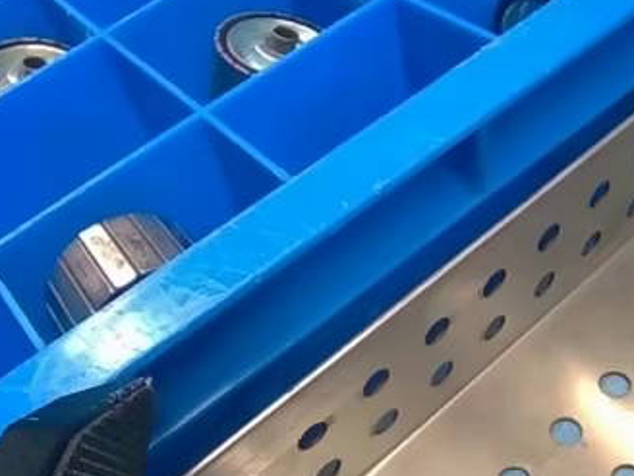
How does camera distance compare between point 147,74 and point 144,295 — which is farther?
point 147,74

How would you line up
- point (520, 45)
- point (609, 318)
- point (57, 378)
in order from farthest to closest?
point (609, 318)
point (520, 45)
point (57, 378)

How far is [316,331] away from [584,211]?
0.212ft

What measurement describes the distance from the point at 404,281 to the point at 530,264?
2.9 cm

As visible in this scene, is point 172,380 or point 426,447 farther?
point 426,447

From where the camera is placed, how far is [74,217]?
0.545 feet

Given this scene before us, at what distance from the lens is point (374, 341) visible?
132 mm

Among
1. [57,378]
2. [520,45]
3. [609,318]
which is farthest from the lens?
[609,318]

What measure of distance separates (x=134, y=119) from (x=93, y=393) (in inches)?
5.38

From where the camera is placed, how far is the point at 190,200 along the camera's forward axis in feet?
0.596

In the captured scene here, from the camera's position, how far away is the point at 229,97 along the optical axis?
17.5 cm

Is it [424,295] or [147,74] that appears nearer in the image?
[424,295]

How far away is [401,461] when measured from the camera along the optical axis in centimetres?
16.0

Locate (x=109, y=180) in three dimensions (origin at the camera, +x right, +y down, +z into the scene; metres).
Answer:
(-0.045, -0.012, 0.167)

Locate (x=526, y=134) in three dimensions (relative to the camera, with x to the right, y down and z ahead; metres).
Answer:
(0.040, -0.020, 0.148)

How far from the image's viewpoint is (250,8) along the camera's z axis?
0.225 meters

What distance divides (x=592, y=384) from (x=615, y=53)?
0.069 metres

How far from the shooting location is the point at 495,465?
0.511ft

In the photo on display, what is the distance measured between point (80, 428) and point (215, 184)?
0.111 metres

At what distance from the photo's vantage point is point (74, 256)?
6.17 inches

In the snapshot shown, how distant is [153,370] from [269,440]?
24mm

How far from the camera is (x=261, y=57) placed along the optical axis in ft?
0.653

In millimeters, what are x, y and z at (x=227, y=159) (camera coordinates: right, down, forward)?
(-20, -17, 176)
